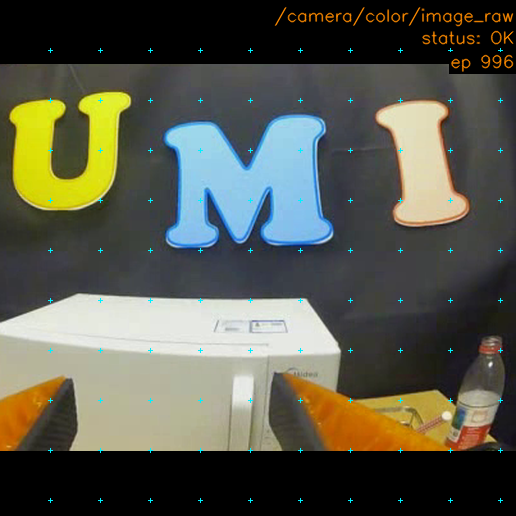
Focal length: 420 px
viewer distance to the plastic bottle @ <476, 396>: 44.8 centimetres
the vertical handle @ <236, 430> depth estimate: 39.1 centimetres
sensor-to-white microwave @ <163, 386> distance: 39.9 centimetres
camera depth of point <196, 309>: 58.8 centimetres
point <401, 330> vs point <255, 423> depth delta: 35.6 centimetres
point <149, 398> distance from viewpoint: 40.1 centimetres
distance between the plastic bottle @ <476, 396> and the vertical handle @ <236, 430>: 30.0 centimetres
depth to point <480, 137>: 77.8 centimetres
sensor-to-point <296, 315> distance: 54.0 centimetres
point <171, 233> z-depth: 83.9 centimetres
